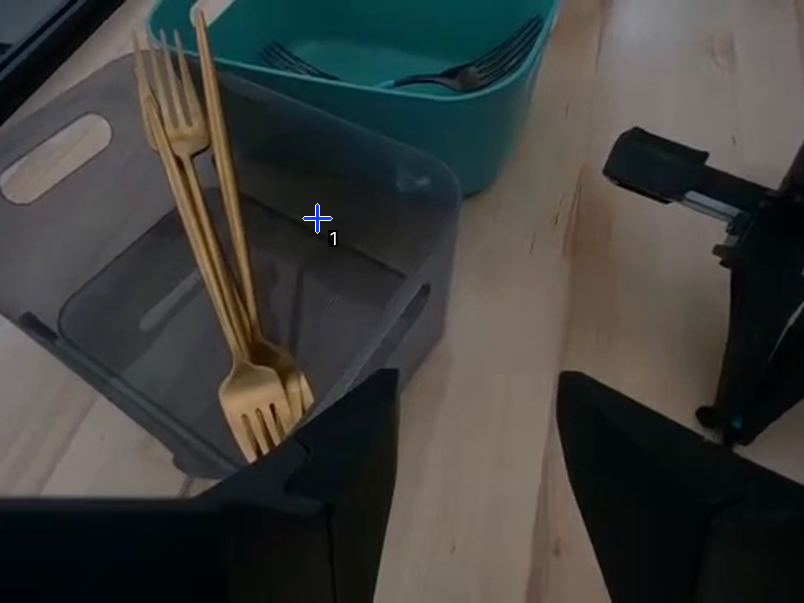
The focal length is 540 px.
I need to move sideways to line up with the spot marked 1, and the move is 7.5 centimeters to the left.
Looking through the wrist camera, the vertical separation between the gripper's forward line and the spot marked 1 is 0.1 centimeters up.
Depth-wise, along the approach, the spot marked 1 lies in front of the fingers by 19.0 centimeters.
